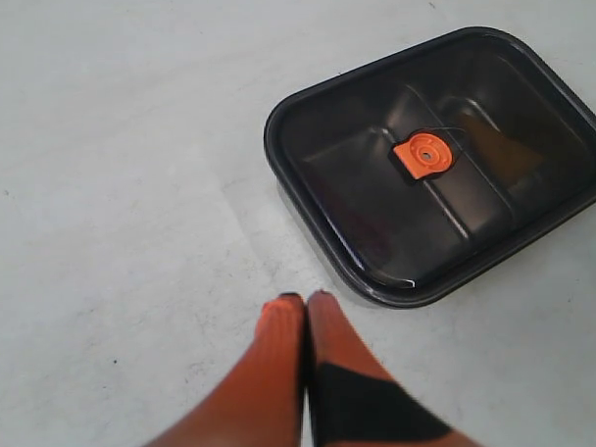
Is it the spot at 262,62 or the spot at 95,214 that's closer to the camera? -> spot at 95,214
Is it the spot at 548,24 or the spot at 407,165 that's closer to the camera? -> spot at 407,165
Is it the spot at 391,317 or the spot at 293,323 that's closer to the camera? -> spot at 293,323
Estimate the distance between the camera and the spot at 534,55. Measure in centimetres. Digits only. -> 35.1
